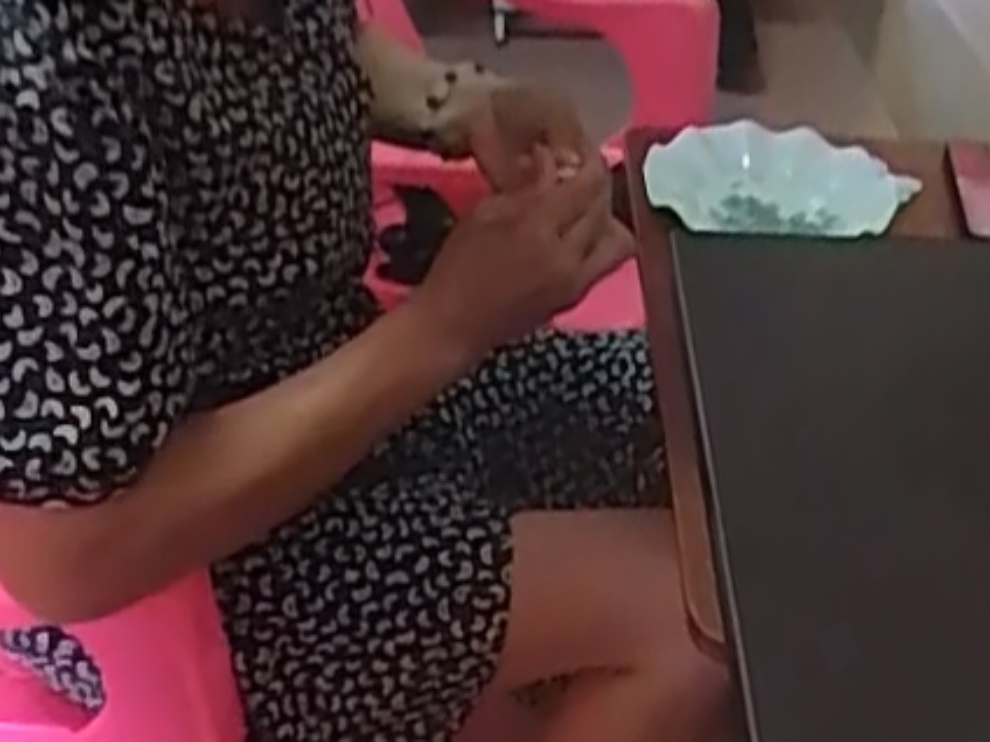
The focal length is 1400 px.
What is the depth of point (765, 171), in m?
1.065
